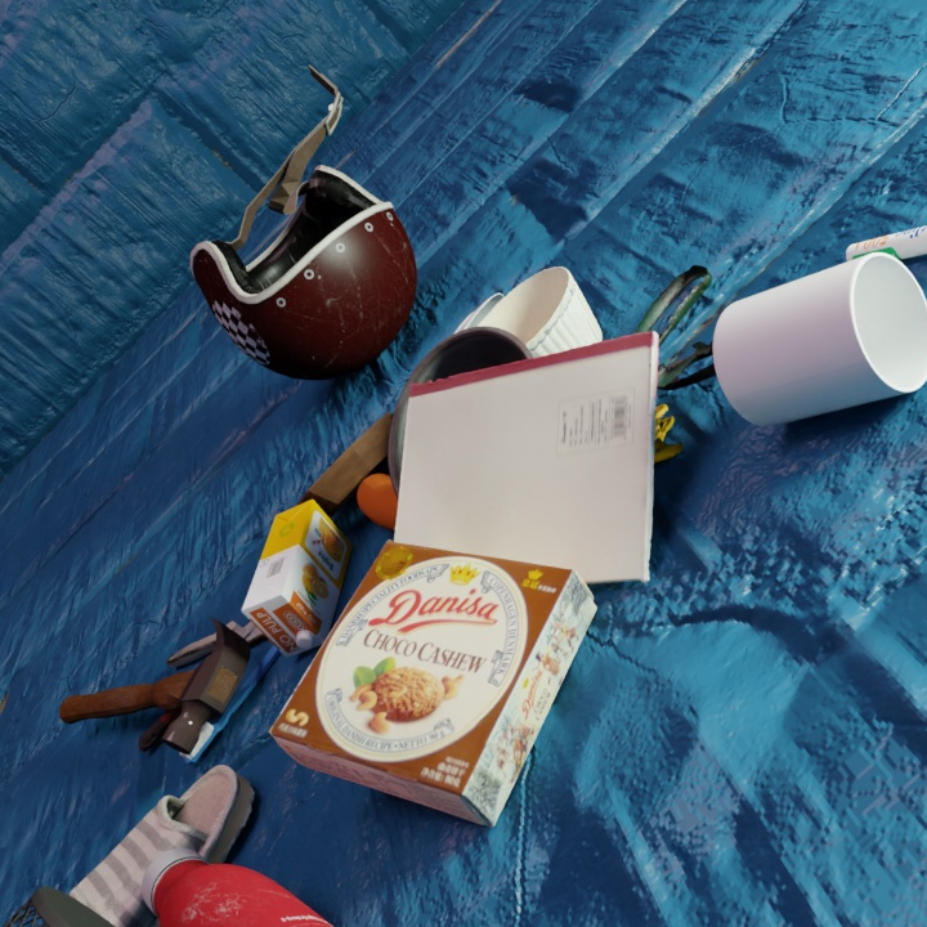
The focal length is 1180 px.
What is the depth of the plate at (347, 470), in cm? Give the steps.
Endpoints: (391, 414), (307, 500)
Real span: about 10.5 cm
Span in pixels = sqrt((391 - 307)^2 + (500 - 414)^2) = 120 px
Depth = focal length * real span / span in pixels = 1180 * 10.5 / 120 = 103.2 cm
